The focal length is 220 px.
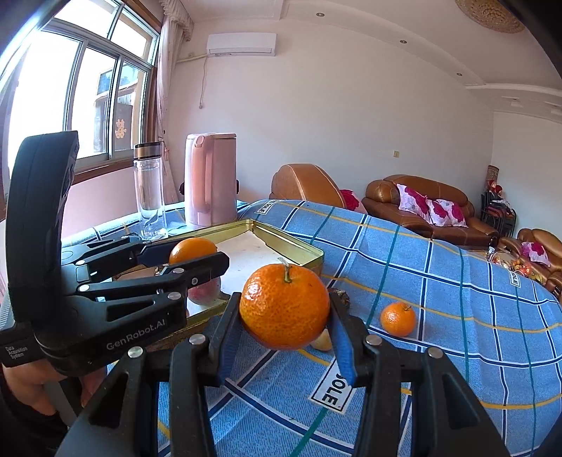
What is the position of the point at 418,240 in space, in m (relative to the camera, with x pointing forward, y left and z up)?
(0.363, -0.264, 0.003)

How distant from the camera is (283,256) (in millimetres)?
391

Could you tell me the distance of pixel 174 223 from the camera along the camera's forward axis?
508 millimetres

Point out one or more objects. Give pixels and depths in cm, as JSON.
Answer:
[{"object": "tray", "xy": [295, 248], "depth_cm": 36.7}]

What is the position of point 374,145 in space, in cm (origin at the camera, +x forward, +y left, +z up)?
(240.2, -116.6, 124.7)

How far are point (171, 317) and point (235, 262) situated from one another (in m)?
0.27

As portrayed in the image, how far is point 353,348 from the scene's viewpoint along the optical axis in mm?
70

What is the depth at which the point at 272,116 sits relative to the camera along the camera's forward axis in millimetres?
2190

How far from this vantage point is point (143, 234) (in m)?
0.41

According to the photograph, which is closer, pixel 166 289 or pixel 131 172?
pixel 166 289

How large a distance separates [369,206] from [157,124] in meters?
2.55

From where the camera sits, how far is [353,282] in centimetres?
32.9

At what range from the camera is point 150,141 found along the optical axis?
176.8 cm

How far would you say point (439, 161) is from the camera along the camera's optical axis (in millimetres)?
2500

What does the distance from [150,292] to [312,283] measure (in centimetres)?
8.7

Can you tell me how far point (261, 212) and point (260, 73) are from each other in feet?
7.73

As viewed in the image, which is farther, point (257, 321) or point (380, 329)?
point (380, 329)

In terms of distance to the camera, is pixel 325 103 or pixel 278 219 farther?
pixel 325 103
